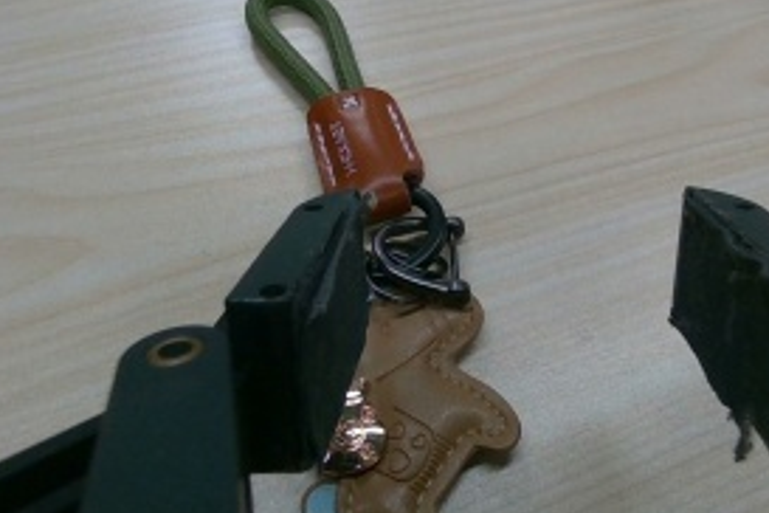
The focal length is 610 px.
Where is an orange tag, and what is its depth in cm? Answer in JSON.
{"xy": [367, 156], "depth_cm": 15.0}
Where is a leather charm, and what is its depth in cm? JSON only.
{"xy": [446, 418], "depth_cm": 11.6}
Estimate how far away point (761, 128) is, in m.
0.186
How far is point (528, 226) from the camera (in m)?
0.154
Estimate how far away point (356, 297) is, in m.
0.090
